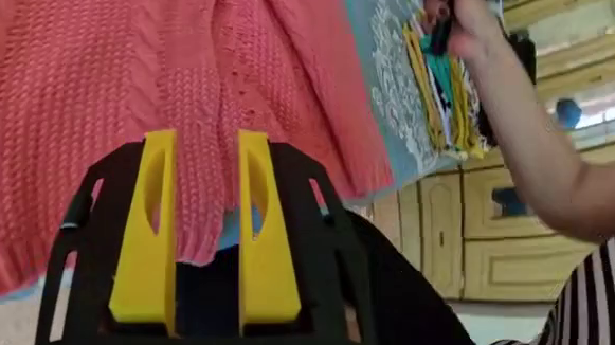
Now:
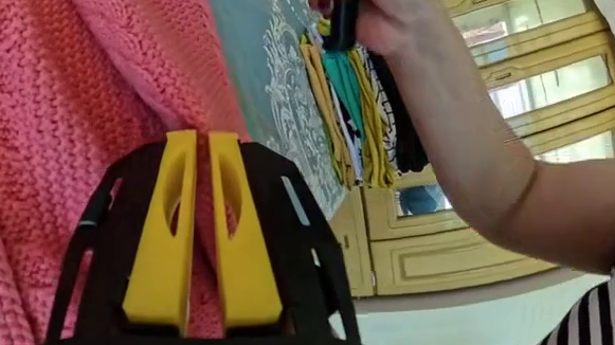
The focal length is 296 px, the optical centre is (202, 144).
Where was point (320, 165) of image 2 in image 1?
[415, 124]
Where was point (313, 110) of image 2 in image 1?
[411, 81]
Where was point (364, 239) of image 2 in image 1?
[458, 237]
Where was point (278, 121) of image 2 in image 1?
[382, 80]
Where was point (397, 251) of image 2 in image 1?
[488, 253]
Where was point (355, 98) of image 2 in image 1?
[447, 77]
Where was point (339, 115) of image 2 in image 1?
[433, 90]
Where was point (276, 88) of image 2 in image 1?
[380, 56]
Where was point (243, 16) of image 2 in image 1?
[356, 3]
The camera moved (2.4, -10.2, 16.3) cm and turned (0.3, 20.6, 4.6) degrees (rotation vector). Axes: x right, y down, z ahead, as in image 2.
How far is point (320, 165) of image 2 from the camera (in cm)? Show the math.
Same point in image 1: (415, 124)
Lens distortion: too large to triangulate
Estimated depth ≈ 49.0 cm
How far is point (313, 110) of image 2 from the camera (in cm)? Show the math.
Same point in image 1: (411, 81)
Lens distortion: too large to triangulate
Estimated depth ≈ 53.7 cm
